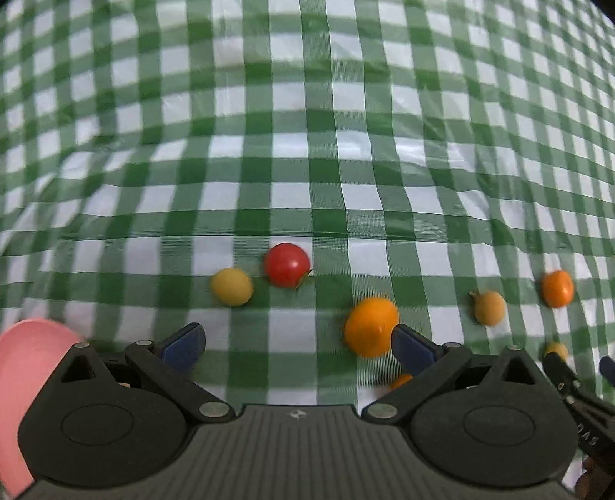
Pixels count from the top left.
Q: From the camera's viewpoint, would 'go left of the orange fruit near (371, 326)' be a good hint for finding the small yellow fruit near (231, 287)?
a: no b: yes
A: b
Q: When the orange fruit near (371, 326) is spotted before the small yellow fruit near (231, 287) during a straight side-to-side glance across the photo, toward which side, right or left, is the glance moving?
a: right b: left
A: b
